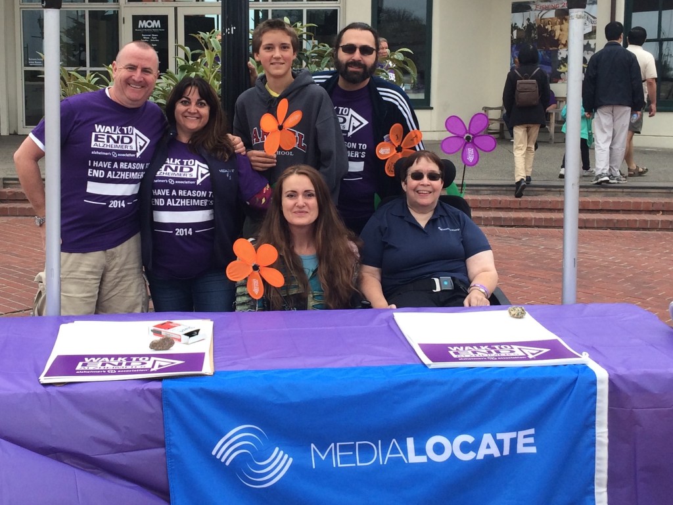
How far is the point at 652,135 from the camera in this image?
14695 mm

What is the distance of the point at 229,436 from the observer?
2377 mm

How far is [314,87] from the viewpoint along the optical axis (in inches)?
146

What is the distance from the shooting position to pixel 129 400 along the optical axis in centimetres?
232

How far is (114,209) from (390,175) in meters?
1.31

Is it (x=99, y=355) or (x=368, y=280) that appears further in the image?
(x=368, y=280)

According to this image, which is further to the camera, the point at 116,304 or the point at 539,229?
the point at 539,229

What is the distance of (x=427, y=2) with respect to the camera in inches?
585

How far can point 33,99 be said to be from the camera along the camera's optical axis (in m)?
15.2

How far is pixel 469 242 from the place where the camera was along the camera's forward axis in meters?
3.79

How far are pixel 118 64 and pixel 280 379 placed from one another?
5.57ft

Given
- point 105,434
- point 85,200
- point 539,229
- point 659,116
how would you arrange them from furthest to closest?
point 659,116 > point 539,229 > point 85,200 > point 105,434

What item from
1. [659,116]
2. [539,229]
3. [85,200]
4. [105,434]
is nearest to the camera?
[105,434]

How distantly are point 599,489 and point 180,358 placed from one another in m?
1.30

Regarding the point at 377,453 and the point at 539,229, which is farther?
the point at 539,229

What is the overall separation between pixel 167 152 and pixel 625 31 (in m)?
12.9

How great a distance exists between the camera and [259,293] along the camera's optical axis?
3184mm

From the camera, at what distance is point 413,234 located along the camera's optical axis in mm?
3744

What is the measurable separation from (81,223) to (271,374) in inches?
56.6

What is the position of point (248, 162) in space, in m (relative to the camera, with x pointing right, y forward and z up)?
(-0.38, 3.65, 0.39)

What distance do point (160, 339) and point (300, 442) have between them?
56 cm

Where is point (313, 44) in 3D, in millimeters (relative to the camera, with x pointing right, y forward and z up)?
(-246, 8891, 2194)

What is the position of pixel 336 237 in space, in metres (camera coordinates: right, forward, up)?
(0.00, 3.45, 0.06)
